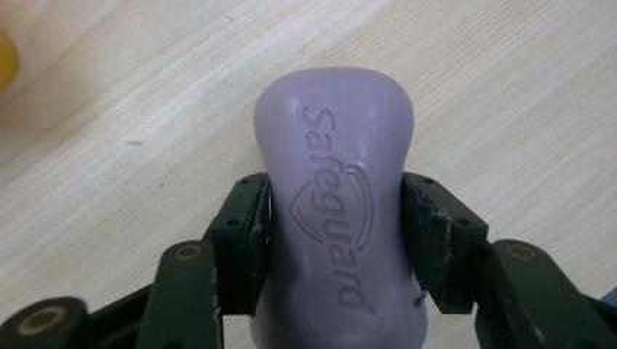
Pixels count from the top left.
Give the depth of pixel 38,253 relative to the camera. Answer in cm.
13.6 cm
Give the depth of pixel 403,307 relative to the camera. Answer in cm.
8.4 cm
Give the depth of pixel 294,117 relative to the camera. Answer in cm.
8.5 cm
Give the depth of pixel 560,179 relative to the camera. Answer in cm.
16.4 cm
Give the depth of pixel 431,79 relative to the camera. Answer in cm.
15.1 cm
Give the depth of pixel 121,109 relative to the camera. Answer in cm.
13.4 cm
